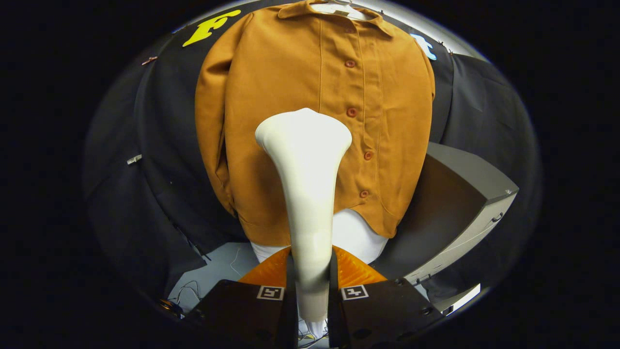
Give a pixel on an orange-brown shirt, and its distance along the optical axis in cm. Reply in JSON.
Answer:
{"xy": [271, 97], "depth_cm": 17.3}

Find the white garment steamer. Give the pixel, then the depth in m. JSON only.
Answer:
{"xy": [306, 194], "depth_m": 0.113}

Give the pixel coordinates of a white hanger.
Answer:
[339, 8]

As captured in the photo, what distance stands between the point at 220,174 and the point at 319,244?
0.219 meters

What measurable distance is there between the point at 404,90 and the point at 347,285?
300 millimetres

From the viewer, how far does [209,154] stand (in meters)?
0.205

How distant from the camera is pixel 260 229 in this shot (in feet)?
0.865

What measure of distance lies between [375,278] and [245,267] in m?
1.276

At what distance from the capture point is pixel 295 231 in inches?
4.47

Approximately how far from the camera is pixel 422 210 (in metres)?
0.277

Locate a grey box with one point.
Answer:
(465, 194)

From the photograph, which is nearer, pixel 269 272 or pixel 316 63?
pixel 269 272

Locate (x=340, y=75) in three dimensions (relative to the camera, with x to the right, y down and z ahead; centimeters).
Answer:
(3.8, -16.8, 17.1)

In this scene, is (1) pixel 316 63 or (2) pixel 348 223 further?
(2) pixel 348 223

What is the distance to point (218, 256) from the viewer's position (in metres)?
0.984

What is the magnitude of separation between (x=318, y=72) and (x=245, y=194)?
229 millimetres

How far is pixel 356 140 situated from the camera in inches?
8.54

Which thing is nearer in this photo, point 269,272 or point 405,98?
point 269,272

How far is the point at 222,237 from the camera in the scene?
3.064ft

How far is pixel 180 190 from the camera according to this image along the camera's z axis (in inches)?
23.16

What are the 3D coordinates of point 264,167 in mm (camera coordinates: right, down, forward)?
(-68, -21, 212)
